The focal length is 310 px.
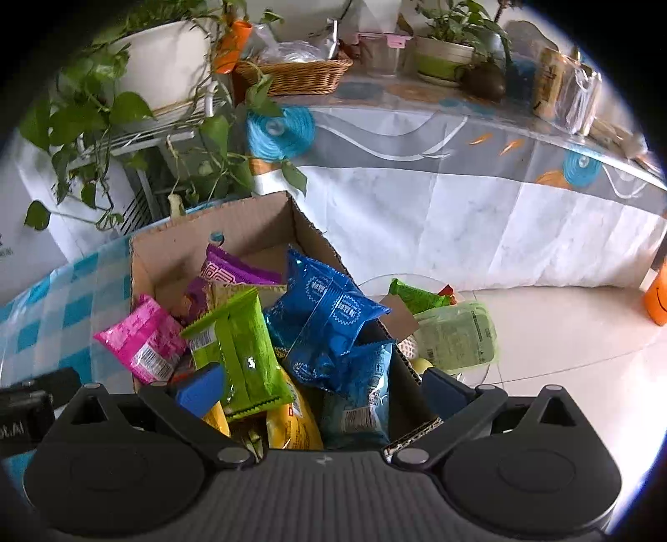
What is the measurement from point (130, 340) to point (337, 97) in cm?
44.1

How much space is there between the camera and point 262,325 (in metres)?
0.196

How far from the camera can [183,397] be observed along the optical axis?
8.3 cm

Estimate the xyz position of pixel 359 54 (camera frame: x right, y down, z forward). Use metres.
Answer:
(0.077, -0.497, 0.529)

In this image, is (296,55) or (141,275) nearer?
(141,275)

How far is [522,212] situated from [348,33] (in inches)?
20.36

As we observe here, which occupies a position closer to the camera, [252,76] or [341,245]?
[252,76]

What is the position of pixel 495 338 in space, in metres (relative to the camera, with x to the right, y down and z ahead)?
(0.269, 0.083, 0.431)

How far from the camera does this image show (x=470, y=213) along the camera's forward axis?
1.715ft

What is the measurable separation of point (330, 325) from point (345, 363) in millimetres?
30

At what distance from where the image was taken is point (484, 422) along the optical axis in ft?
0.212

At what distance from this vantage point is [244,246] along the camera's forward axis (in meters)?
0.356

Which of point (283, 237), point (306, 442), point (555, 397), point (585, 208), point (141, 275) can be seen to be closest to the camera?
point (555, 397)

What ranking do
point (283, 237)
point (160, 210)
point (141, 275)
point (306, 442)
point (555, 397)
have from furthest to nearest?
point (160, 210)
point (283, 237)
point (141, 275)
point (306, 442)
point (555, 397)

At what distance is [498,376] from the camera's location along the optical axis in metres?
0.555

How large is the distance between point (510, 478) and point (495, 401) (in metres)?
0.034

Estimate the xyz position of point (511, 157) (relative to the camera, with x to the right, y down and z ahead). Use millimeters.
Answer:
(321, -219, 428)

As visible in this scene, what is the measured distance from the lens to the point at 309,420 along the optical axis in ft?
0.620

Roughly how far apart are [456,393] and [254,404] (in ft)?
0.415

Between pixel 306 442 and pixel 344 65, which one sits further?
pixel 344 65

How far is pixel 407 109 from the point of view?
1.292ft

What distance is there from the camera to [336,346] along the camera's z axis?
0.649ft
